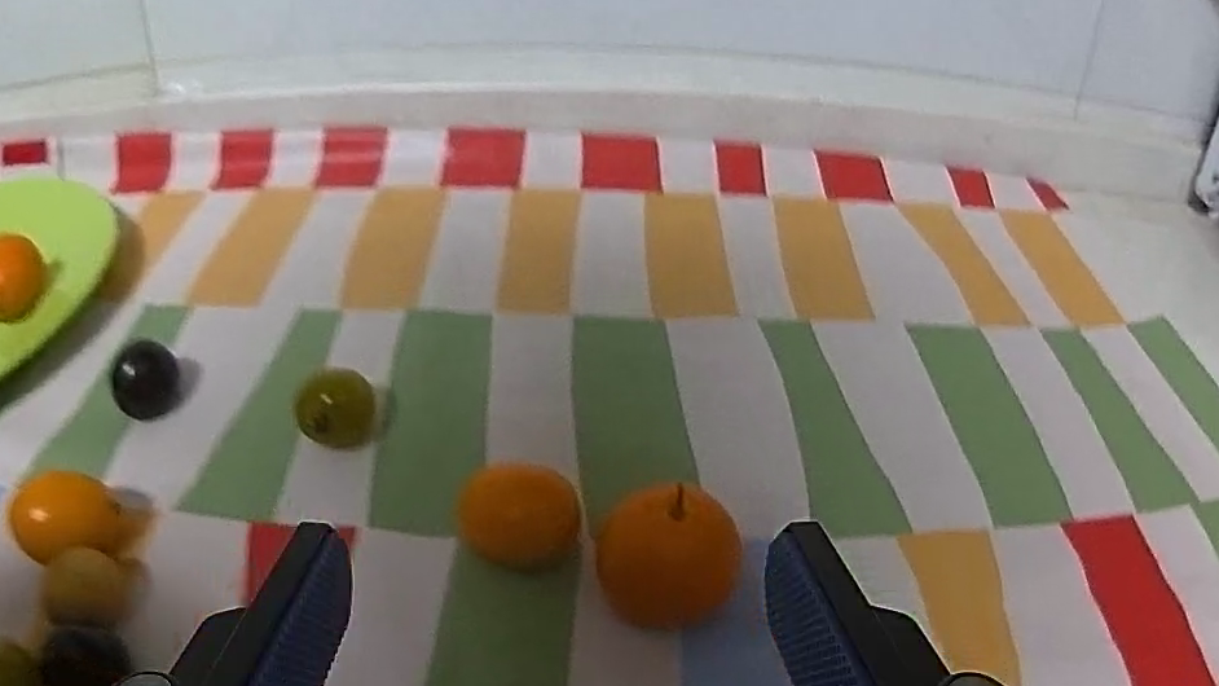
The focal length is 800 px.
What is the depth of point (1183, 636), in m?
0.19
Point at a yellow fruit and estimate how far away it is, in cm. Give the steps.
Pixel: (520, 514)
Opposite edges: (456, 515), (580, 515)
Size in pixels = 580 - 456 = 124 px
Real size ~ 3.6 cm
Distance = focal length * real size / size in pixels = 800 * 3.6 / 124 = 23.2 cm
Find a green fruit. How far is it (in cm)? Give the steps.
Pixel: (334, 409)
Opposite edges: (295, 408), (378, 408)
Size in pixels = 378 - 295 = 83 px
Real size ~ 2.8 cm
Distance = focal length * real size / size in pixels = 800 * 2.8 / 83 = 27.0 cm
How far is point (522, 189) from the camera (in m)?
0.42
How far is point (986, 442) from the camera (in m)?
0.27
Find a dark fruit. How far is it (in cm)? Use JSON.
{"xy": [146, 368], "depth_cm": 26.5}
